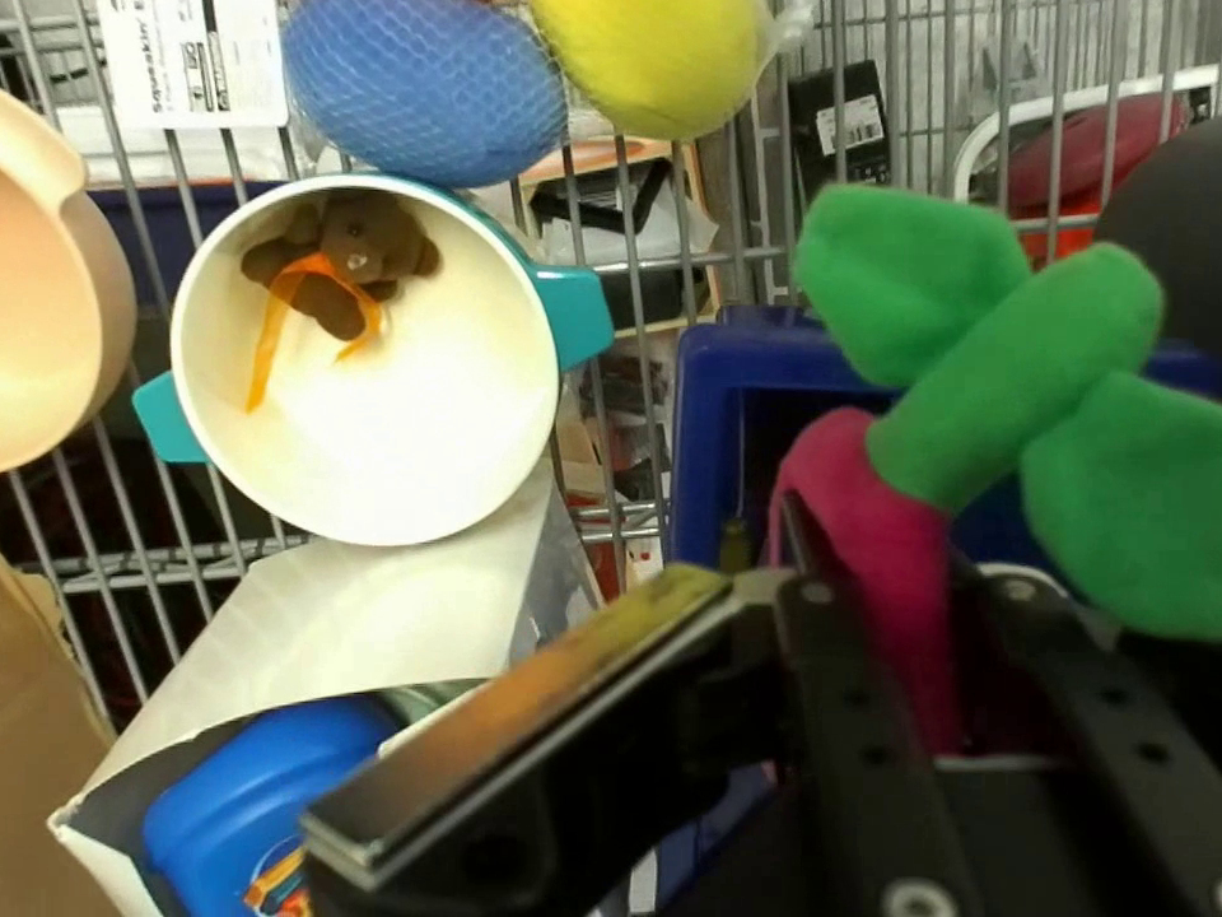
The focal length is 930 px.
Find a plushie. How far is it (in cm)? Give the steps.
Location: (1008, 345)
Endpoints: (841, 188), (1106, 612)
Size in the image = sqrt((1106 - 841)**2 + (612 - 188)**2) = 500 px
True size ~ 6.9 cm
Distance = focal length * true size / size in the image = 930 * 6.9 / 500 = 12.8 cm
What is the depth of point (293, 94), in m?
0.284
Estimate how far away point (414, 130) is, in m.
0.277
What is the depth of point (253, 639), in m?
0.320
